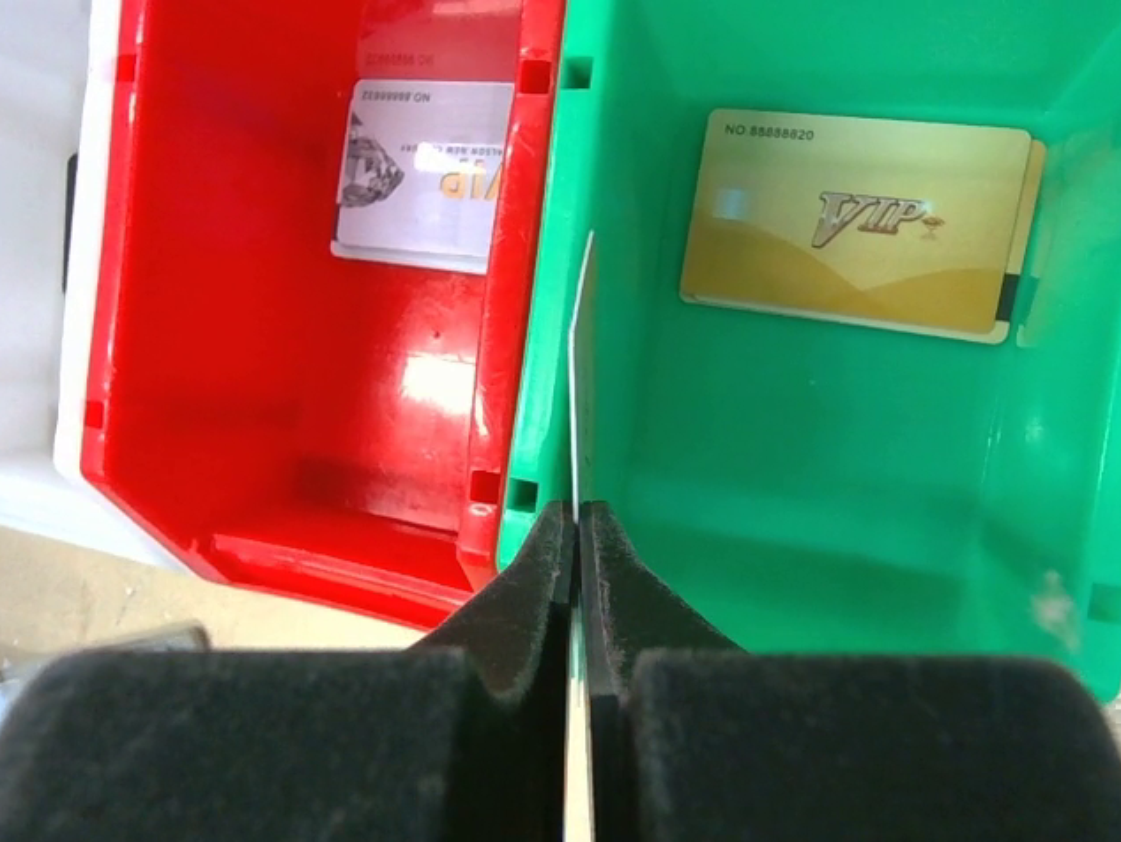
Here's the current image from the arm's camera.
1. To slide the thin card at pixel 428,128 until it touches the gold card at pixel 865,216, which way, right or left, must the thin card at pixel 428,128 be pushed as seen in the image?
Right
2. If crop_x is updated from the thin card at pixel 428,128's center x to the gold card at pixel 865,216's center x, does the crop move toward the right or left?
Right
